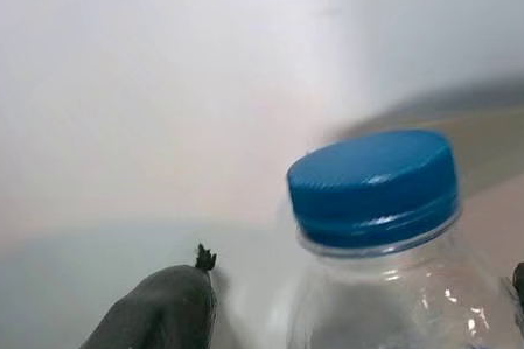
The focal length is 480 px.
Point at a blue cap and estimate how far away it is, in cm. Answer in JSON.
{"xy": [376, 188], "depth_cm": 7.0}
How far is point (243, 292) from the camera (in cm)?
10.6
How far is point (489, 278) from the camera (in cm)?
9.1
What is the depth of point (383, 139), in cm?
8.2
